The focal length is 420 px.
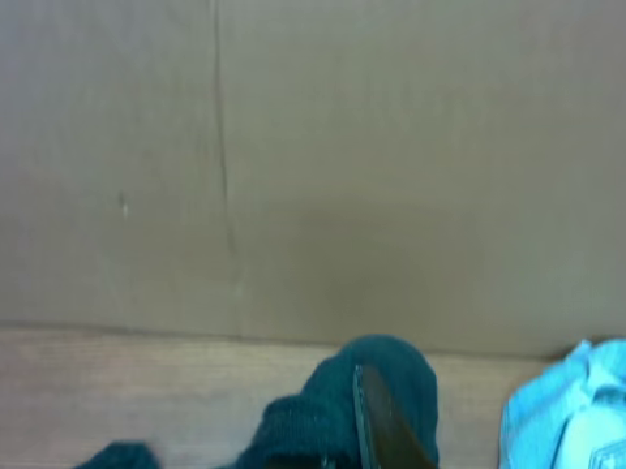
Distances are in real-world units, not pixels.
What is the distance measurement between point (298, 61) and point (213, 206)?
163 mm

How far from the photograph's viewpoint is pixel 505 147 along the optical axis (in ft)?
1.138

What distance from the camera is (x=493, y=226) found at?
402mm

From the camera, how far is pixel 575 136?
13.16 inches

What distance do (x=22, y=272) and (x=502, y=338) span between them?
569 mm

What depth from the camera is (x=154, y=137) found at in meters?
0.366

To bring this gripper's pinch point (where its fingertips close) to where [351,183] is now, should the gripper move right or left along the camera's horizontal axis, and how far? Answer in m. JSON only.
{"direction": "right", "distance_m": 0.028}

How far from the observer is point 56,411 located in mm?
491

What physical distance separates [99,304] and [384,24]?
44.7 cm

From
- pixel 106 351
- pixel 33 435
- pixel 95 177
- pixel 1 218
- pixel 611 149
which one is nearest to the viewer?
pixel 611 149

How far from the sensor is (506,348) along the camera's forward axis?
529 millimetres

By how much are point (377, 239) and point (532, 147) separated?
0.542ft

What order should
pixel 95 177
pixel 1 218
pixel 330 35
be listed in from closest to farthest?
pixel 330 35, pixel 95 177, pixel 1 218

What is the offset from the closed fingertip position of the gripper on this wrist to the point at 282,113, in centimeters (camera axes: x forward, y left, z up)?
(25.0, 3.2, 13.2)

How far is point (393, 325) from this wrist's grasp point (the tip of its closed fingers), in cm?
43.7

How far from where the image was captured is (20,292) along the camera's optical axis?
52.1 centimetres

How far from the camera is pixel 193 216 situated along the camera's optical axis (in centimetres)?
42.2

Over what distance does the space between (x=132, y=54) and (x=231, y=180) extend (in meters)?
0.124

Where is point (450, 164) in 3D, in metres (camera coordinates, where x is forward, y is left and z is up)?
(0.363, -0.121, 0.061)

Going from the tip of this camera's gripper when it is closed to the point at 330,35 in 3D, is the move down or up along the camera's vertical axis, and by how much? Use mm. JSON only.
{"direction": "up", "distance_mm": 177}

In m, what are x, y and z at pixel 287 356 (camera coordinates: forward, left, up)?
(0.540, 0.031, -0.154)

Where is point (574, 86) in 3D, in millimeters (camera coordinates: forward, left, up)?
(308, -202, 114)

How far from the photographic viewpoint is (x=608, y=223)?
0.389m

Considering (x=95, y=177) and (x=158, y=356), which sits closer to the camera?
(x=95, y=177)

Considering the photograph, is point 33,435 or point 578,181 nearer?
point 578,181

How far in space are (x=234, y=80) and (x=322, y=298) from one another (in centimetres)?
26.2

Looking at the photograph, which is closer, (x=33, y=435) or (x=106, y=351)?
(x=33, y=435)
